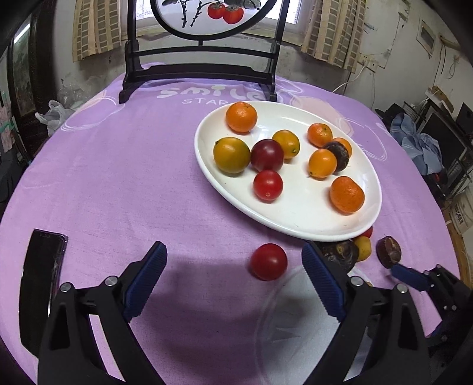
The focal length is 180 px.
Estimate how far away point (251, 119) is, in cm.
23.6
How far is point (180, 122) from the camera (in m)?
0.262
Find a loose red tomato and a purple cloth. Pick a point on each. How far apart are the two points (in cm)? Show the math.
Loose red tomato: at (268, 261), depth ≈ 13.0 cm
Purple cloth: at (118, 177), depth ≈ 18.5 cm
Gap across the image ≈ 17.9 cm
Depth gap = 18.5 − 13.0 = 5.5 cm
Total distance = √(gap across the image² + depth gap²) = √(17.9² + 5.5²) = 18.7 cm
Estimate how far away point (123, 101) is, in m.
0.318
